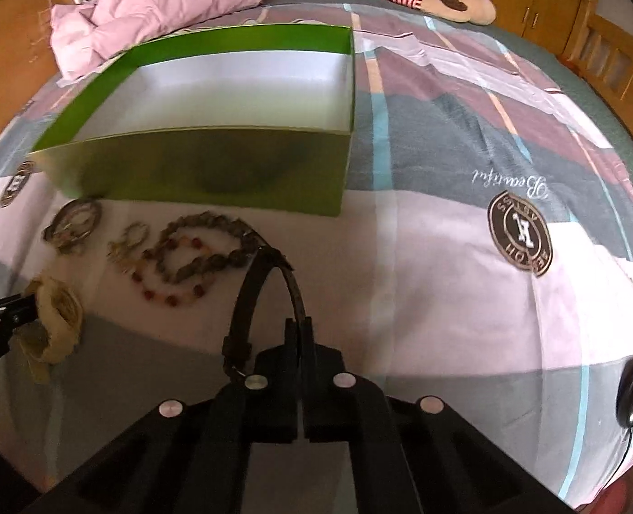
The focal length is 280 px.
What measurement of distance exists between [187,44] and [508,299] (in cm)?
41.0

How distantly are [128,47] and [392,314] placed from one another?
2.297ft

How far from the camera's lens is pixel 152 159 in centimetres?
15.1

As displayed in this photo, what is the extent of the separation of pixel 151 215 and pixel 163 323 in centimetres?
8.8

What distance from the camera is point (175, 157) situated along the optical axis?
0.488ft

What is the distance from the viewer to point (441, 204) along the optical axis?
0.662 ft

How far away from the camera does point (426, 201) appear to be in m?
0.203

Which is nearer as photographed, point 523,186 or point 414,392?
point 414,392

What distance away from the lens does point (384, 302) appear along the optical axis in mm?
166

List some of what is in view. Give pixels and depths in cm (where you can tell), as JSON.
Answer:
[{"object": "pink quilt", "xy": [144, 8]}, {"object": "black watch", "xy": [258, 286], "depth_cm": 16.2}, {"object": "bed", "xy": [425, 262], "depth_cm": 17.9}]

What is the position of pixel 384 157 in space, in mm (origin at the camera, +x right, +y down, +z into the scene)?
(58, -84, 222)

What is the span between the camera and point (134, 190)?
0.599 ft

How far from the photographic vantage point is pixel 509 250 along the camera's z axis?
186 millimetres

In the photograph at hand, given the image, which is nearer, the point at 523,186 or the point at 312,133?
the point at 312,133

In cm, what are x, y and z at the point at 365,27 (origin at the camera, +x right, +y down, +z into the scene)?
(10.4, -44.3, 40.1)

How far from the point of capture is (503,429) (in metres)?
0.127

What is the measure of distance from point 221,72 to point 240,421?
0.351 metres

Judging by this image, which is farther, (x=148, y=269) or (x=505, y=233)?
(x=505, y=233)
